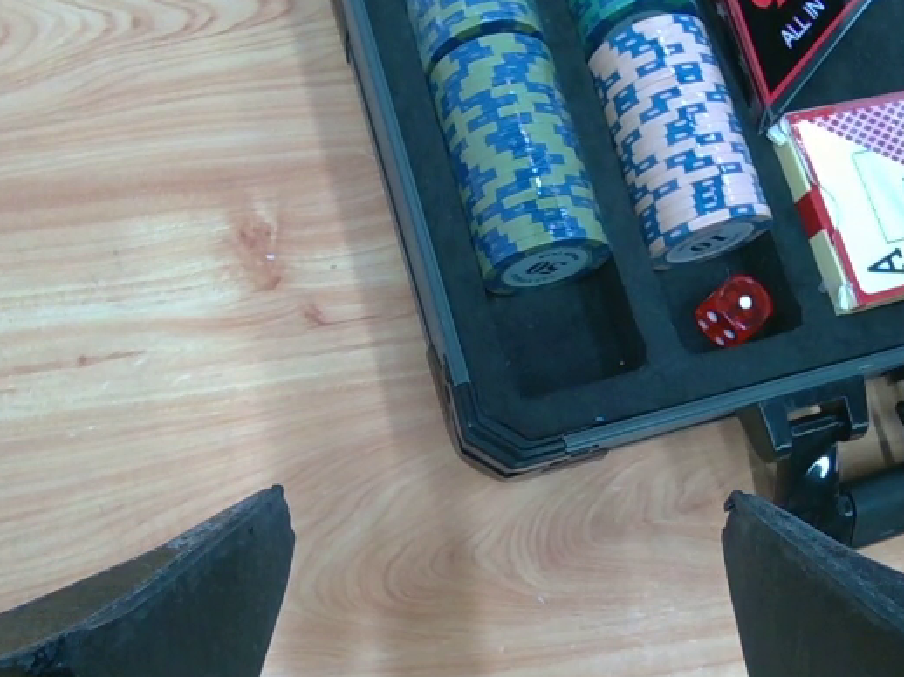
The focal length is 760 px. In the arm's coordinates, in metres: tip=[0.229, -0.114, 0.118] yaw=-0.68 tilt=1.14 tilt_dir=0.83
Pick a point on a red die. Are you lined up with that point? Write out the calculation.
Red die: at (733, 313)
Spot straight below the gripper: (465, 551)
Gap right in the image: about 0.078 m
Gap up in the image: about 0.071 m
Image right, in the arm's axes = (cos(yaw), sin(yaw)) = (cos(-0.68), sin(-0.68)) = (0.778, -0.629)
Image up, in the arm's axes = (-sin(yaw), cos(yaw)) = (0.629, 0.778)
Move = gap right * image right + gap up * image up = 0.078 * (0.778, -0.629) + 0.071 * (0.629, 0.778) = (0.105, 0.006) m
Target = tip + move = (0.229, -0.114) + (0.105, 0.006) = (0.334, -0.108) m
Length of the move = sqrt(0.105^2 + 0.006^2) = 0.105 m
Lined up (within 0.02 m)? 0.105 >= 0.02, so no
